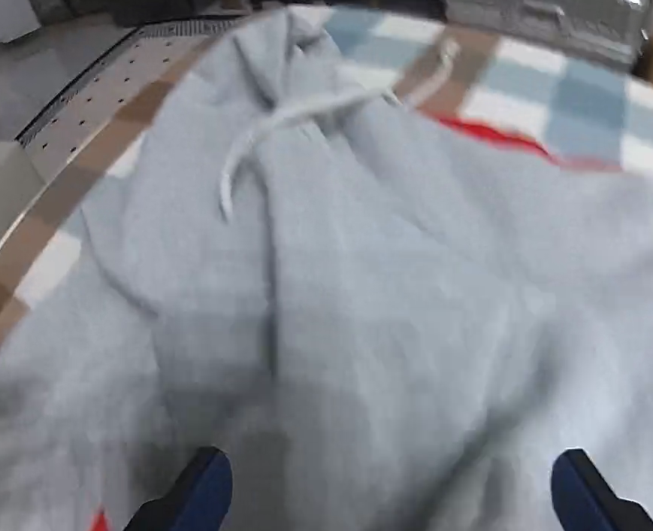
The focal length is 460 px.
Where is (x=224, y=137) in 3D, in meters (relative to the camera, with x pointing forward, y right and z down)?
(0.282, -0.066, -0.082)

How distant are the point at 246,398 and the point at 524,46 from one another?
1.262 feet

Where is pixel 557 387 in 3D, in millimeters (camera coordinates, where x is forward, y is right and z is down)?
(169, 95, 49)

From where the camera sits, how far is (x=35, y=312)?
26.5 centimetres

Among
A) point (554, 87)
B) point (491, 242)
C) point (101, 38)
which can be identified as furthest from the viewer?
point (101, 38)

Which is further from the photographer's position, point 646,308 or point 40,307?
point 40,307

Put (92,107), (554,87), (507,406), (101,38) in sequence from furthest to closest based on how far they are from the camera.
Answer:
(101,38) → (92,107) → (554,87) → (507,406)

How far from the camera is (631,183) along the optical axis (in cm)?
24.1

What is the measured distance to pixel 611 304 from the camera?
18.7cm

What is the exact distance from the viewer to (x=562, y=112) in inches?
12.15

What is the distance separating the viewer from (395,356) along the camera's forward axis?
198 mm

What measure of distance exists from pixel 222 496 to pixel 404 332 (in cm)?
12.2

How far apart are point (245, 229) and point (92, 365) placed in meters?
0.12

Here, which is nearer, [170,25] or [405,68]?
[405,68]

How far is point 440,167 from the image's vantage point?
0.830 ft

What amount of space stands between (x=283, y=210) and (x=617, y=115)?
27.4 centimetres

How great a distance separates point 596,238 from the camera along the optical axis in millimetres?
215

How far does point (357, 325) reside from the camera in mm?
205

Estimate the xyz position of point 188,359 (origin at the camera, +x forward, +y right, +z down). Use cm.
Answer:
(22.4, -7.1, 4.6)

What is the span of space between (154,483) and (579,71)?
0.44 m

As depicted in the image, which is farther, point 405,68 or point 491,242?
point 405,68

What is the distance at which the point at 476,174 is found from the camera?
0.811ft

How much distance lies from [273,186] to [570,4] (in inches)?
36.83
